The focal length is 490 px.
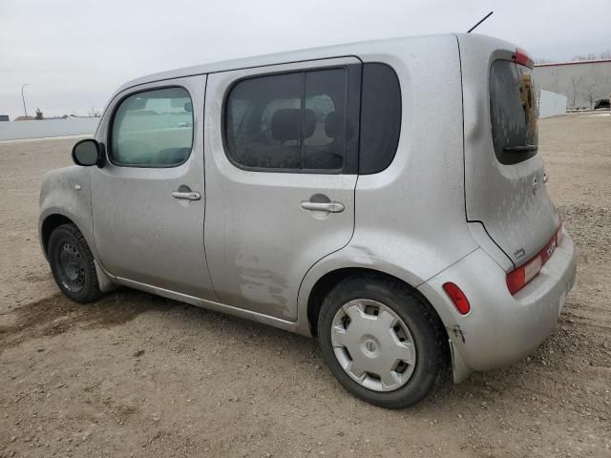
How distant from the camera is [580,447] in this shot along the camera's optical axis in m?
2.23

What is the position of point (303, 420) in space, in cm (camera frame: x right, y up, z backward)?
(-1, -100, -255)

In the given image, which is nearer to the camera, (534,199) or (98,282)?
(534,199)

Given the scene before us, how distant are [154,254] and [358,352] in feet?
5.35

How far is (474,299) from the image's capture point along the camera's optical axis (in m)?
2.18

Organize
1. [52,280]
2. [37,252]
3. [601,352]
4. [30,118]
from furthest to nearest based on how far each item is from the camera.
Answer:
1. [30,118]
2. [37,252]
3. [52,280]
4. [601,352]

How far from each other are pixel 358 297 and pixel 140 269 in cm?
180

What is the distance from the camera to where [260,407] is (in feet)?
8.77

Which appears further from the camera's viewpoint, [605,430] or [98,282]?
[98,282]

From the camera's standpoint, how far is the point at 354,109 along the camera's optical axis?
2.46 m

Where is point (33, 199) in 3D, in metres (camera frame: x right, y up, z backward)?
(-5.41, 0.58, -9.74)

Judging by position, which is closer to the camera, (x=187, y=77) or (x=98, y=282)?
(x=187, y=77)

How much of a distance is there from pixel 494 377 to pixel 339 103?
179 cm

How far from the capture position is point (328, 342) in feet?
8.84

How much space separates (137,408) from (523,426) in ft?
6.64

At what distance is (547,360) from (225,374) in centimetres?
195

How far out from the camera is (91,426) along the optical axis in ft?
8.45

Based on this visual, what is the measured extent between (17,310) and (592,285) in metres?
4.76

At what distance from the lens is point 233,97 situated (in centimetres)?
293

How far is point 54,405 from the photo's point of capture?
9.10ft

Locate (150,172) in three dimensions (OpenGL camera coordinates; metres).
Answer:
(-1.06, 0.39, -3.33)

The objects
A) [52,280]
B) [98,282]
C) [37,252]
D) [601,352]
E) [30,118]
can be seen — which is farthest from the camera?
[30,118]

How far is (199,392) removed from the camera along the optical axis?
9.29 feet
